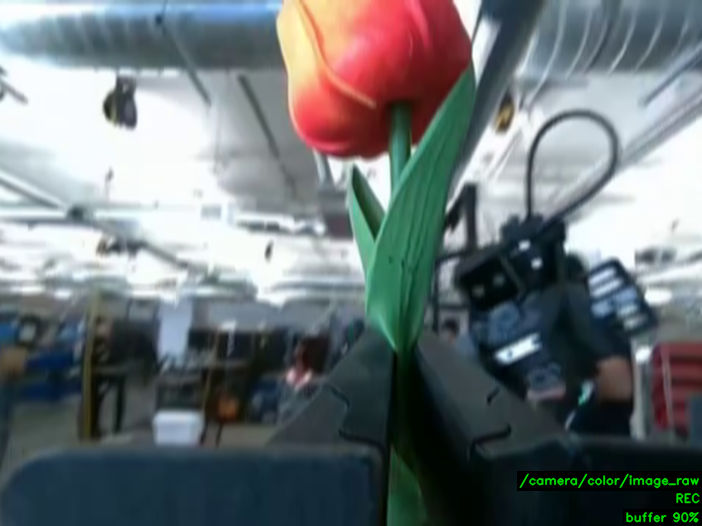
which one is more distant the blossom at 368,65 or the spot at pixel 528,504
the blossom at 368,65
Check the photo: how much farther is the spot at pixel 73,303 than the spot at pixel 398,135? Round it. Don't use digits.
five hundred thirty-one centimetres
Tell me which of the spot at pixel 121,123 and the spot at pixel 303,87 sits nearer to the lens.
the spot at pixel 303,87
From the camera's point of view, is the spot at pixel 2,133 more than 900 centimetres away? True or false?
false
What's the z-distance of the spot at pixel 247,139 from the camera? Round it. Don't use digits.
three hundred eighty-four centimetres
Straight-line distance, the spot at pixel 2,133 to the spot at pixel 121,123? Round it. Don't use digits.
one hundred seven centimetres
